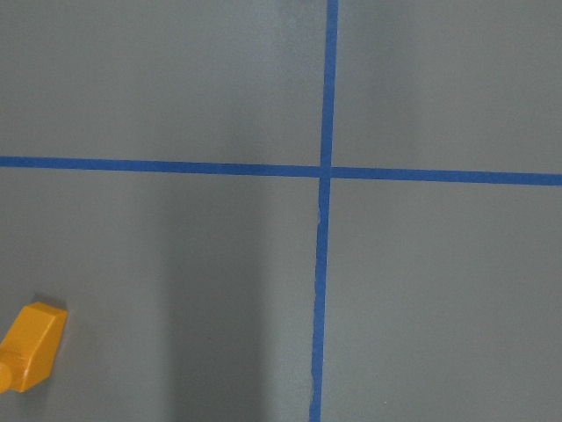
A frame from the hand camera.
Depth reading at the spot at (129, 252)? (Unit: millimetres) Return JSON.
Answer: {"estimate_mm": 370}
In this image, is the spot at (189, 18) over 200 millimetres away from the camera? Return JSON.
Answer: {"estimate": true}
Depth of the spot at (176, 277) from the viewer? (Unit: millimetres) Return JSON.
Answer: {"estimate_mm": 368}
Say the depth of the spot at (426, 67). (Unit: millimetres) Return JSON.
Answer: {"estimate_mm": 360}
Find the distance between the spot at (79, 213) and the camera. (Unit: millimetres) Return JSON.
Answer: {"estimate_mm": 373}
What's the z-distance of the spot at (226, 407) from the camera? (Unit: millimetres) Return JSON.
Answer: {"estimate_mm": 364}
What distance separates the spot at (129, 252) from the spot at (79, 213)? (Unit: millimetres) Return JSON.
Answer: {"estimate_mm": 59}
